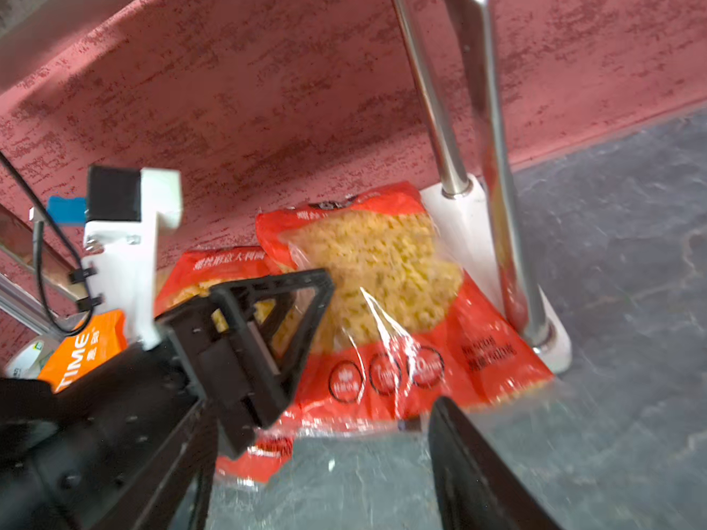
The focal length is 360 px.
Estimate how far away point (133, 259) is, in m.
0.189
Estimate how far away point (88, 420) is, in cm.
15.1
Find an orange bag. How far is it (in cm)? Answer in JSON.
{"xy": [415, 340], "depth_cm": 22.3}
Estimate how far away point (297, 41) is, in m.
0.398
